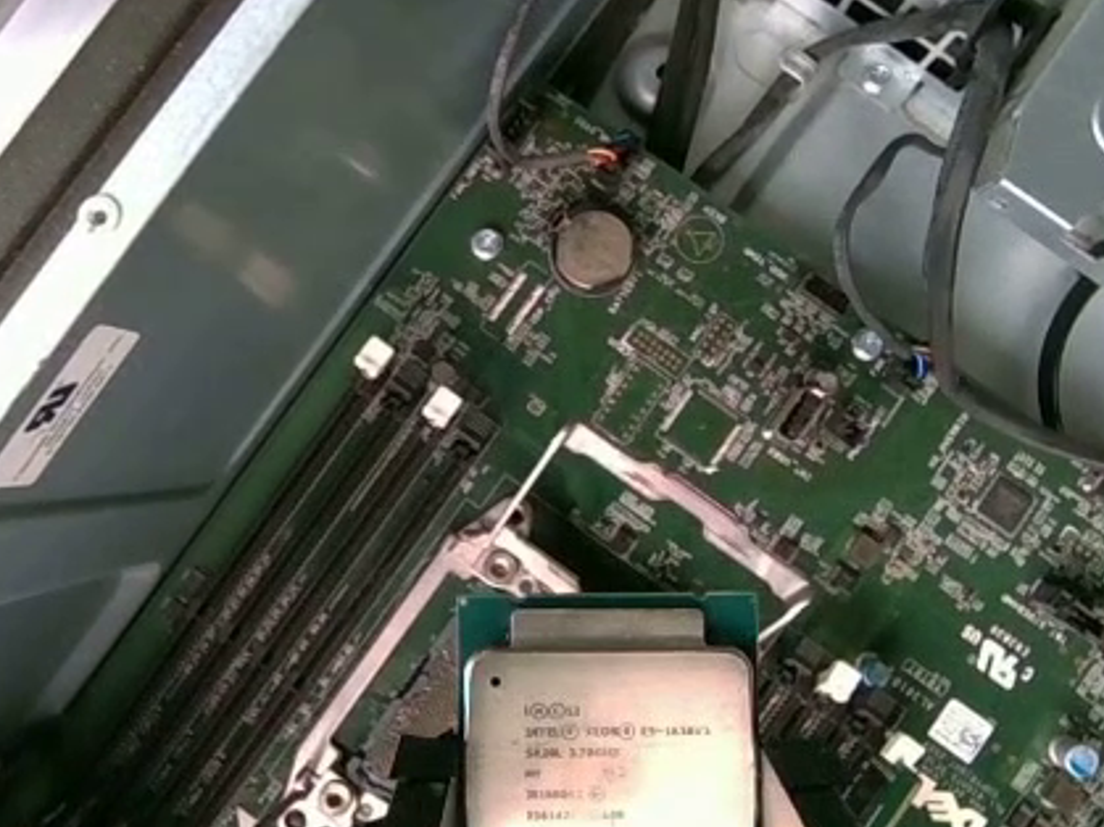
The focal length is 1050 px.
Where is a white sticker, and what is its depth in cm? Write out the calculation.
Pixel: (106, 348)
Edges: (2, 488), (117, 330)
Size in pixels = √((117 - 2)² + (488 - 330)²) = 195 px
True size ≈ 3.0 cm
Depth = focal length · true size / size in pixels = 1050 · 3.0 / 195 = 16.2 cm
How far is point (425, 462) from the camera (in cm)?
26.6
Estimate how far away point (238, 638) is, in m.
0.264
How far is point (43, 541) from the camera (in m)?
0.187
